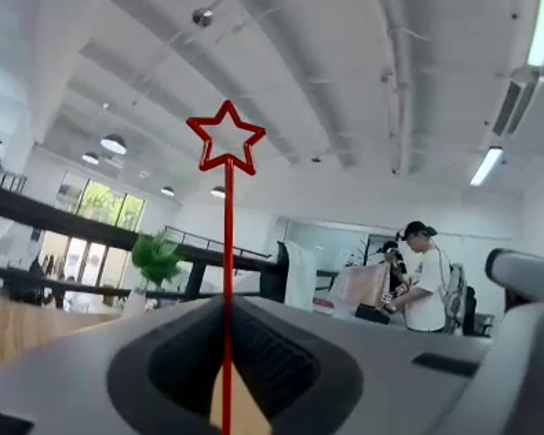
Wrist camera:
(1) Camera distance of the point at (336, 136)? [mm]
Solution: Estimated at 4048 mm.
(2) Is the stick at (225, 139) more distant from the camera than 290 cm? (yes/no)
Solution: yes
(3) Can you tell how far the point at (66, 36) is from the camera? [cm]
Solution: It's about 158.0 cm away.
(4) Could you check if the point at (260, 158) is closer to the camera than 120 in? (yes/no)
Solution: no
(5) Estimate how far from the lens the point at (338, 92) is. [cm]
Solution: About 293.5 cm from the camera.
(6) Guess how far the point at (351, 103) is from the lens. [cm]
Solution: Looks like 310.7 cm.
